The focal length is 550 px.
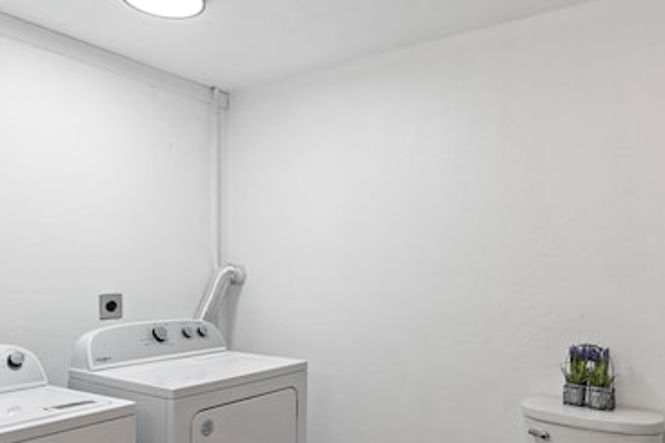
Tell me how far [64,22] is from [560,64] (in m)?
1.89

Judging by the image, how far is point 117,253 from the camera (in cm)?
249

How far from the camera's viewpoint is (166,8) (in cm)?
205

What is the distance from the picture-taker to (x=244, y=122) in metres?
2.97

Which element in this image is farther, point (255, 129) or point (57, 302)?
point (255, 129)

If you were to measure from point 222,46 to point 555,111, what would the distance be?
1387mm

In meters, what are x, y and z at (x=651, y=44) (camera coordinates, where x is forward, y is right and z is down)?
(1.87, 1.08, -0.59)

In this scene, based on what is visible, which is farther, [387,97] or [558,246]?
[387,97]

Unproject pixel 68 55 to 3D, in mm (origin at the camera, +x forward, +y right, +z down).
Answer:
(2362, -1073, -668)

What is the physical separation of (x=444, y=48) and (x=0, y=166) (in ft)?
5.83

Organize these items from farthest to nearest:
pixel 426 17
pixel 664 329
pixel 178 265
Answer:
pixel 178 265, pixel 426 17, pixel 664 329

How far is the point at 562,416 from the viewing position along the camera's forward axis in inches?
67.7

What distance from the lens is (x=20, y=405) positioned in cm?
157

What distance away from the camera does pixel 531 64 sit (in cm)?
210

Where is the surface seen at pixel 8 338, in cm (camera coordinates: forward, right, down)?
(208, -121, 44)

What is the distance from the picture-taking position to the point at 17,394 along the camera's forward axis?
1.72 m

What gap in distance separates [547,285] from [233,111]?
6.15ft

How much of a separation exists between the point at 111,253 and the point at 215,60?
3.23ft

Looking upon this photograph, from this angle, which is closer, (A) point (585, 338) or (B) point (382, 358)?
(A) point (585, 338)

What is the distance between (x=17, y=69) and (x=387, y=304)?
67.8 inches

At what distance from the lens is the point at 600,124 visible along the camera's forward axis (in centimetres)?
194

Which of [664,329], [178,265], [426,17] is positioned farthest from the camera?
[178,265]

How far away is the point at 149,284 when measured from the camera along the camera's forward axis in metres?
2.62
